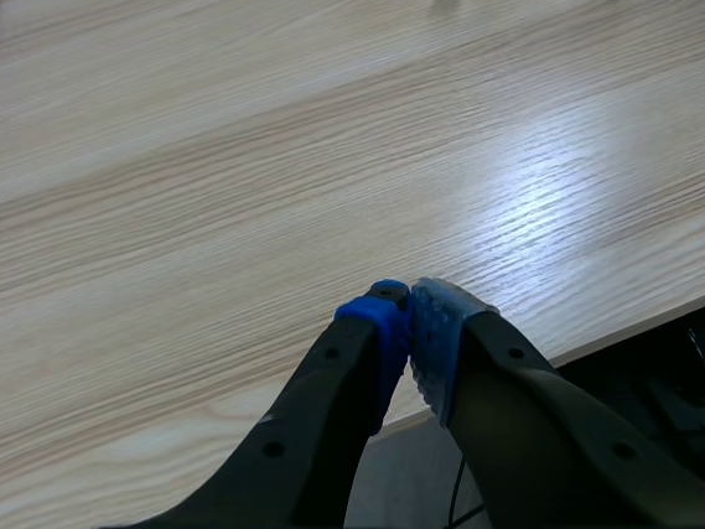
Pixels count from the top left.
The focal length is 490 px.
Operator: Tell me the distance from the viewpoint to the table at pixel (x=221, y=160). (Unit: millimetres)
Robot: 285 mm.
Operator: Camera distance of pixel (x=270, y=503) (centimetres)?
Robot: 5.5 cm.
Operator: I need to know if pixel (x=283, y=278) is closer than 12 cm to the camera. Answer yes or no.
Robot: No.
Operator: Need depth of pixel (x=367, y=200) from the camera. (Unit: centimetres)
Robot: 25.2 cm.
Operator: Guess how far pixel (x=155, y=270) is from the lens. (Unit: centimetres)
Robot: 25.1 cm.
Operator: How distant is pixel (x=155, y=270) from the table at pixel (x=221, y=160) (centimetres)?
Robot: 7.6 cm.
